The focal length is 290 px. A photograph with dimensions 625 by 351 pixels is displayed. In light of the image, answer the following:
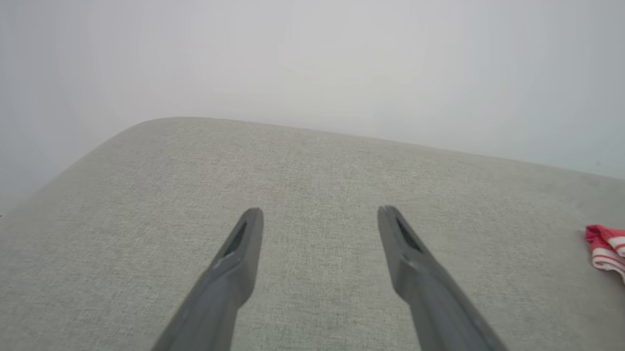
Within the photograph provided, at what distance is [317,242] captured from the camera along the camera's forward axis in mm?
226

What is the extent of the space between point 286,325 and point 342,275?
0.169 feet

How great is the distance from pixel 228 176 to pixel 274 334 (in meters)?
0.164

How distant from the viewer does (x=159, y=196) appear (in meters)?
0.262

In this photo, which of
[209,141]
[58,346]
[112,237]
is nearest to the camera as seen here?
[58,346]

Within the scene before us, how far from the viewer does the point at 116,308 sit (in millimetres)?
177

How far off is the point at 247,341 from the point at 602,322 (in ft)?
0.793

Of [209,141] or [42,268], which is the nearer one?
[42,268]

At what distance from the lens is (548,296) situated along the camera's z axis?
0.659 feet

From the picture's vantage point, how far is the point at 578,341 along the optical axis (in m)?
0.178

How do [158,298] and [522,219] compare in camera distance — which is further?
[522,219]

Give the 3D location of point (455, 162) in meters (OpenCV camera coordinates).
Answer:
(0.166, -0.016, 0.334)

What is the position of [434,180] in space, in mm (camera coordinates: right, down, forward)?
(127, 5, 300)

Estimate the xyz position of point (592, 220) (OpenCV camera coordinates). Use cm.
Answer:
(27.2, 4.4, 26.5)

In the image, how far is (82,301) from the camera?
0.179m

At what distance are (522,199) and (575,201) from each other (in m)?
0.064

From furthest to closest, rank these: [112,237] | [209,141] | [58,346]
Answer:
[209,141] > [112,237] > [58,346]

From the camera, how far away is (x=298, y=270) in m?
0.206

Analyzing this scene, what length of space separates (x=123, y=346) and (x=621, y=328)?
1.057 ft

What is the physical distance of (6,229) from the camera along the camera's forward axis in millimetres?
219

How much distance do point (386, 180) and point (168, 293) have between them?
0.213 meters

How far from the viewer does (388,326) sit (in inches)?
7.10

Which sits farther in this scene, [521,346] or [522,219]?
[522,219]
